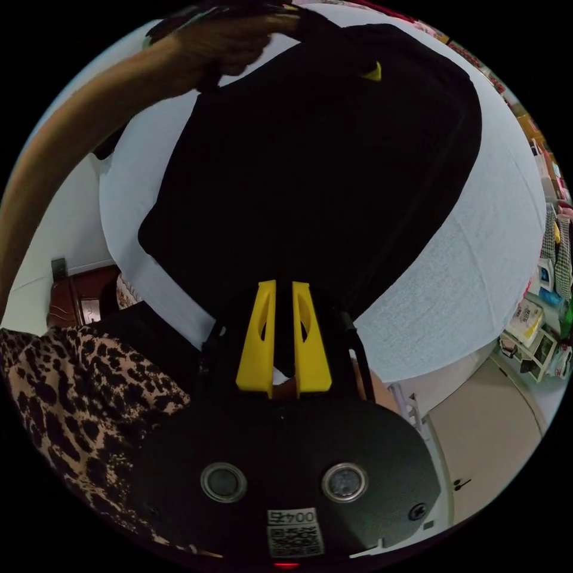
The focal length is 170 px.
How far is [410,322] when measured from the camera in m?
0.204

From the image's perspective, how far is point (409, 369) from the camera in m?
0.219

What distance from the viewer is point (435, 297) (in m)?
0.184

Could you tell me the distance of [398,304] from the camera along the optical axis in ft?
0.671

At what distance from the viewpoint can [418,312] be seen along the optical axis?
7.78 inches

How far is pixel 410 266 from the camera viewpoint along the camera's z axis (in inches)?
7.36
